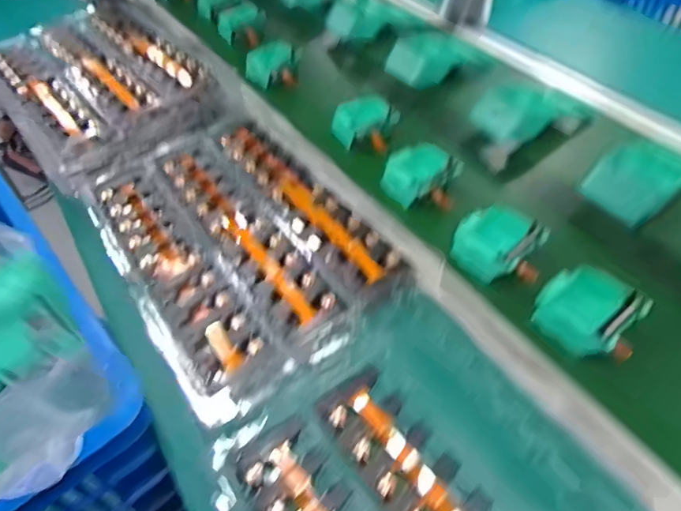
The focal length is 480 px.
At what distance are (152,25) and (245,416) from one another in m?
0.77

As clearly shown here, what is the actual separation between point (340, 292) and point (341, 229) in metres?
0.08

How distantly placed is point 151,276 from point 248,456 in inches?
8.78

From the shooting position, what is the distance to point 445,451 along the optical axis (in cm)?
39.6

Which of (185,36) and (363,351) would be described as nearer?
(363,351)

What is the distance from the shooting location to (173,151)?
0.64 meters

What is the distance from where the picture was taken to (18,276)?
281 mm

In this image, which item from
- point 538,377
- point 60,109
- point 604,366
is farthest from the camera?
point 60,109

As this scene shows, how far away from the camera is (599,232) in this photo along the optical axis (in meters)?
0.60

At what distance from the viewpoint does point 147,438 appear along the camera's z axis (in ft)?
1.50

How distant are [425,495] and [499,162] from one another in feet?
1.54

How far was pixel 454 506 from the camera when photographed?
368 millimetres

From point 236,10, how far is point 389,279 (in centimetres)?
71.2

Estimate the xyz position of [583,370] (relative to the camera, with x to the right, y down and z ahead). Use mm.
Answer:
(258, 122, 518)

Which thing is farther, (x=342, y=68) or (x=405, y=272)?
(x=342, y=68)

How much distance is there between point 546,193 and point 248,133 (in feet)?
1.35

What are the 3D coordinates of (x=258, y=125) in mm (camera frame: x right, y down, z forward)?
(-115, -181, 668)

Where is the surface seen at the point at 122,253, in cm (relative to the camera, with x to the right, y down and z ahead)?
(-24.6, -0.2, 53.5)

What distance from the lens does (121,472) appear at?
451 mm

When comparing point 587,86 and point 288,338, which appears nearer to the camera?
point 288,338

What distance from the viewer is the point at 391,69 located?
79.8cm

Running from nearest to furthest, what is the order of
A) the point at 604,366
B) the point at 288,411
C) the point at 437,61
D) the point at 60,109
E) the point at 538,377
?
the point at 288,411 → the point at 538,377 → the point at 604,366 → the point at 60,109 → the point at 437,61

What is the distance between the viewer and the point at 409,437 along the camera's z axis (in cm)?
40.5
